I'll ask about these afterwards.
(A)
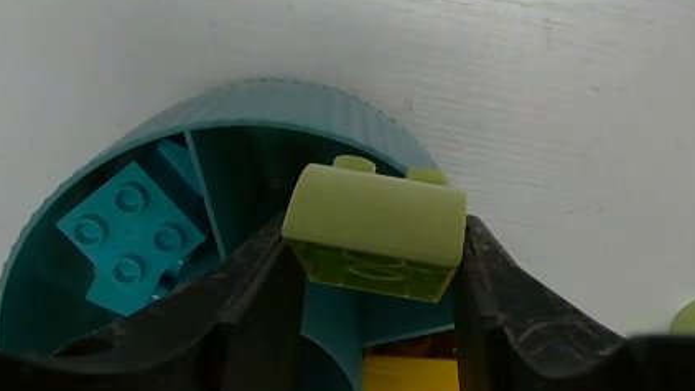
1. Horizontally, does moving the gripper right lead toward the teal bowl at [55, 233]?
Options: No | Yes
No
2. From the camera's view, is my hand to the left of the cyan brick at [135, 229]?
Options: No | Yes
No
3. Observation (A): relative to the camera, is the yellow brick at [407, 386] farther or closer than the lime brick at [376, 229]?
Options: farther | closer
farther
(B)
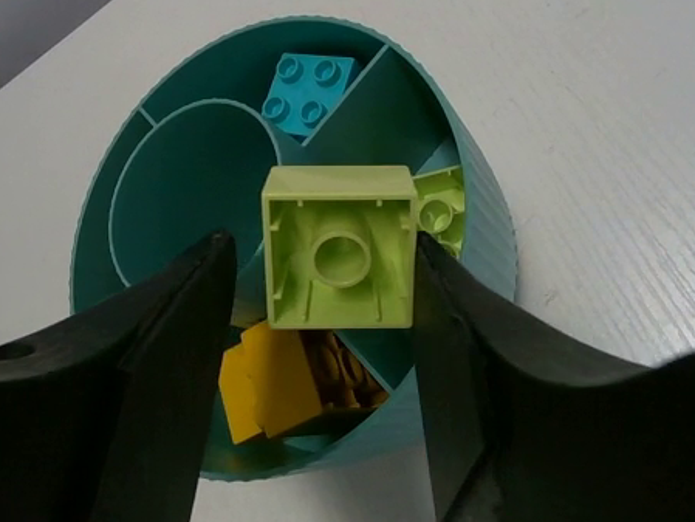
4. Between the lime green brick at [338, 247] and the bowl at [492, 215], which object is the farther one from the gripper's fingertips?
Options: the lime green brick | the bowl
the bowl
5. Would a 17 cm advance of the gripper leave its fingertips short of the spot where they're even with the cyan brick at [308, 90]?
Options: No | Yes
No
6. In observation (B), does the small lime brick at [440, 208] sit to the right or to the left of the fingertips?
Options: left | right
right
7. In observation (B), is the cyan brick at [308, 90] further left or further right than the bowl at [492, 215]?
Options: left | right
left
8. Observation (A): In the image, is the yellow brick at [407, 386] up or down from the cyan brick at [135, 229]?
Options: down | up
down
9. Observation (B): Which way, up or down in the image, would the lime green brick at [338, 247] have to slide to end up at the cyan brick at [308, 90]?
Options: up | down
up
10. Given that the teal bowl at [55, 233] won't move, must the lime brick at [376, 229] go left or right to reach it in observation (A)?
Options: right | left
left
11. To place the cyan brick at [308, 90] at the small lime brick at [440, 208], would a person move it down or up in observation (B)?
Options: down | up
down
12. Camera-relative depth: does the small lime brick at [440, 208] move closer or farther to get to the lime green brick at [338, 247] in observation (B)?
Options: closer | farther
closer
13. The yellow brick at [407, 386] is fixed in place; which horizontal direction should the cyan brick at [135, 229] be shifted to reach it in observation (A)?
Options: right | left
right
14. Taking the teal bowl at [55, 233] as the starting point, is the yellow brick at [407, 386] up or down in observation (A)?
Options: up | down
down
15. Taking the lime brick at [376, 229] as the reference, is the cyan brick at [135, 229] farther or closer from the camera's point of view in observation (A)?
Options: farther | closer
farther
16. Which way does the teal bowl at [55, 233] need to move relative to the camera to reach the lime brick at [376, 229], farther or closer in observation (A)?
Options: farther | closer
closer
